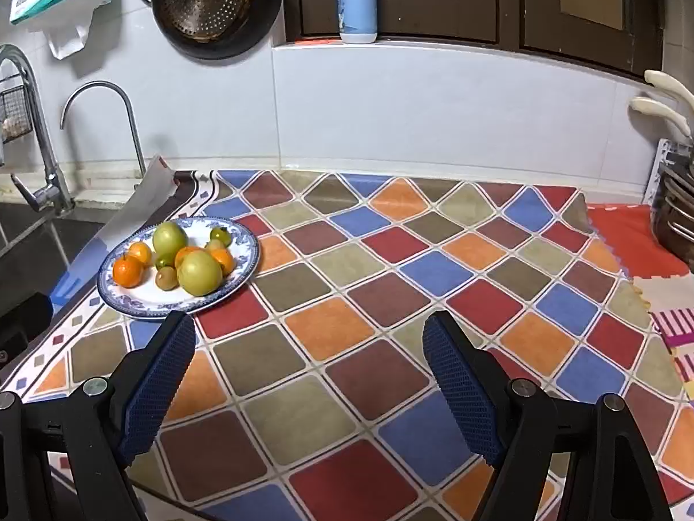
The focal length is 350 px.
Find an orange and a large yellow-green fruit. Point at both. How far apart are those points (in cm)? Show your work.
Orange: pixel (127, 270), depth ≈ 38.4 cm
Large yellow-green fruit: pixel (200, 273), depth ≈ 35.9 cm
Difference across the image ≈ 10.5 cm
Depth difference = 38.4 − 35.9 = 2.5 cm
Straight-line distance = √(difference across the image² + depth difference²) = √(10.5² + 2.5²) = 10.8 cm
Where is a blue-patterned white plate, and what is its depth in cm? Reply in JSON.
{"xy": [146, 301], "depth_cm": 36.9}
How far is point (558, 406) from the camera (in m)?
0.062
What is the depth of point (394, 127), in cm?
53.4
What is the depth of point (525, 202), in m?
0.493
